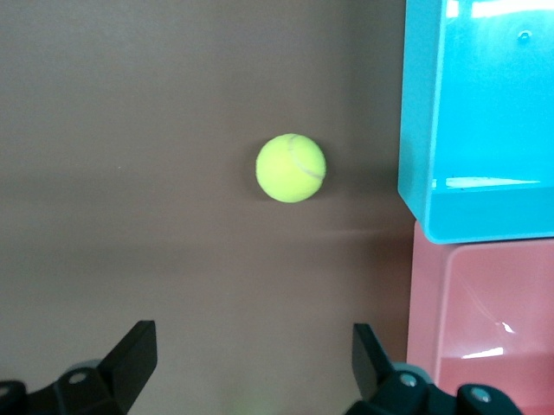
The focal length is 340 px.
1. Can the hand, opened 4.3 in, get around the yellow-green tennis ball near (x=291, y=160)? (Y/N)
Y
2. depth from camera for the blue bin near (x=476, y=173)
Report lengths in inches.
~14.4 in
